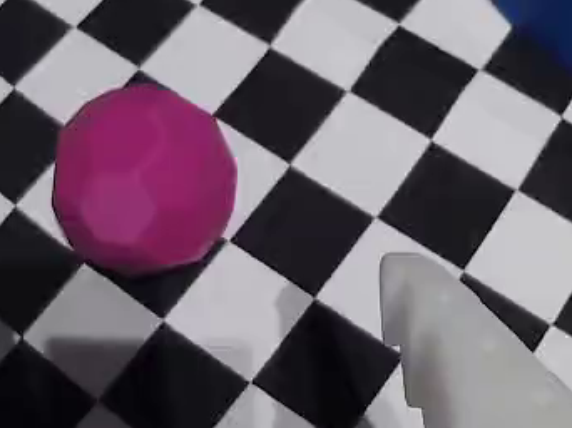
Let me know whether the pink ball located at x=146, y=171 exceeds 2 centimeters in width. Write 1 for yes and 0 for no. 1
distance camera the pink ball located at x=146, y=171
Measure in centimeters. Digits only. 15.1
